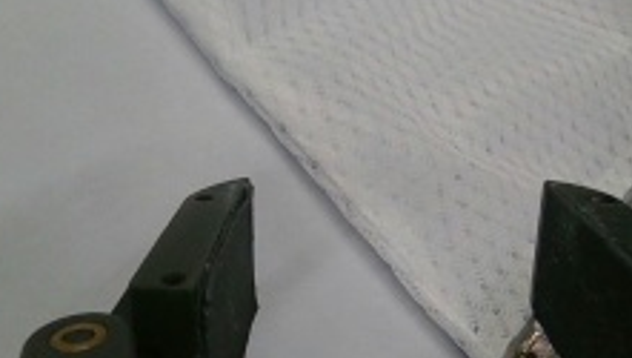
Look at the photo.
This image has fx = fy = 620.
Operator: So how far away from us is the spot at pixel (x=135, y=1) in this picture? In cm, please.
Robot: 17.4 centimeters
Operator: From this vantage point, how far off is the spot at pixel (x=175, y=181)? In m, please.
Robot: 0.156 meters
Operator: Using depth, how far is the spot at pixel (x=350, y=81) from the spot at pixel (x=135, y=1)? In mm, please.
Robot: 63 millimeters
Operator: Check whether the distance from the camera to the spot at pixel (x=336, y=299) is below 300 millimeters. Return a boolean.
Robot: true
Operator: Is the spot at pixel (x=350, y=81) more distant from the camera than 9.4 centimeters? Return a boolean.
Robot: true
